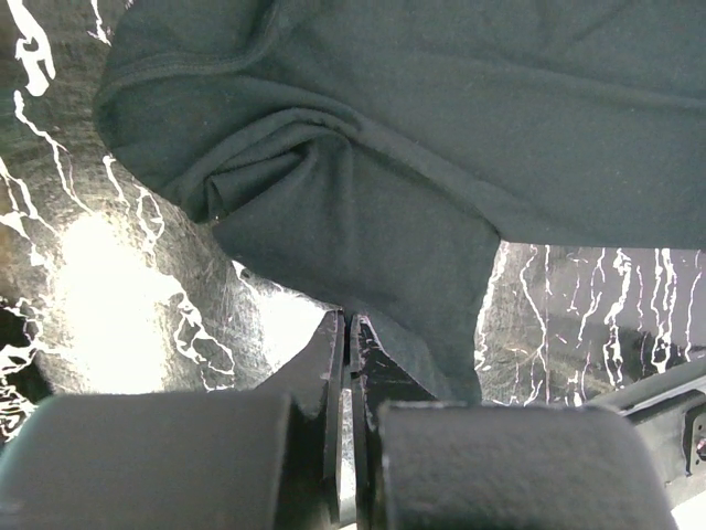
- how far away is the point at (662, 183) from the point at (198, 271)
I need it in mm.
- 373 mm
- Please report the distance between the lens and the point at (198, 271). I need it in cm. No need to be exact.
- 24 cm
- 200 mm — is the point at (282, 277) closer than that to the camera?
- No
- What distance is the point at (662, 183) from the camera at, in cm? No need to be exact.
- 36 cm
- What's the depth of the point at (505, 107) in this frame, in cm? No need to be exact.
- 29 cm
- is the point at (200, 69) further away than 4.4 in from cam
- Yes
